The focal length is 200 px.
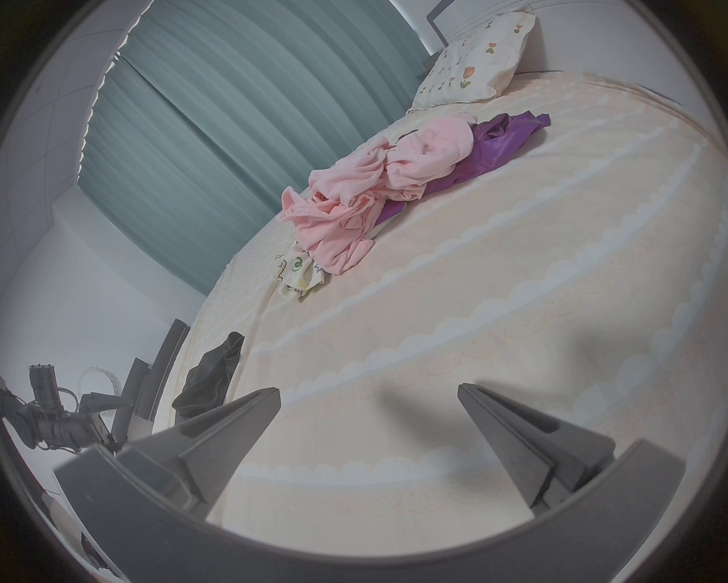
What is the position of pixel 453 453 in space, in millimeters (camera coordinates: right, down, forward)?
(48, 85, 80)

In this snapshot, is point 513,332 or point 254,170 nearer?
point 513,332

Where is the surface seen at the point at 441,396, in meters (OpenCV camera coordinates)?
(0.046, 0.062, 0.103)

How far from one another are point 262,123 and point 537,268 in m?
1.666

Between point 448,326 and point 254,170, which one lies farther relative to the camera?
point 254,170

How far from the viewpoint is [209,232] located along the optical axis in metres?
1.582

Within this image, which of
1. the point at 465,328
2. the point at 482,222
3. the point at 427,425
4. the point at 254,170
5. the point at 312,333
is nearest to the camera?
the point at 427,425

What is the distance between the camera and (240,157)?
3.759 feet

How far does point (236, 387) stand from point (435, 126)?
1.540ft

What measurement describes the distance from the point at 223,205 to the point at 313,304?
1.813 metres

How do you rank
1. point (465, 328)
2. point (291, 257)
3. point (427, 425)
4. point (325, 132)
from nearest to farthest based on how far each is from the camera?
point (427, 425)
point (465, 328)
point (291, 257)
point (325, 132)

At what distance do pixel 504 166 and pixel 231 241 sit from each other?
2137 millimetres

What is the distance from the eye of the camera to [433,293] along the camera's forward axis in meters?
0.151

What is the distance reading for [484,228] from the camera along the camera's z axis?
156 mm

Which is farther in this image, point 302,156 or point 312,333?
point 302,156

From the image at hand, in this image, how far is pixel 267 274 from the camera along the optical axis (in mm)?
465

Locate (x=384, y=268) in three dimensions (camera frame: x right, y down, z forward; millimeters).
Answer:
(22, -25, 206)

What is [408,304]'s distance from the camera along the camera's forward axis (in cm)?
16.0

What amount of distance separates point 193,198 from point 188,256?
76.5cm

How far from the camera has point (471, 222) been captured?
0.168 metres

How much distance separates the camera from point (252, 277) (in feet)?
1.811

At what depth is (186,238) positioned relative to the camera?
5.175ft

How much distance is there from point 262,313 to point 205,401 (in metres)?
0.169
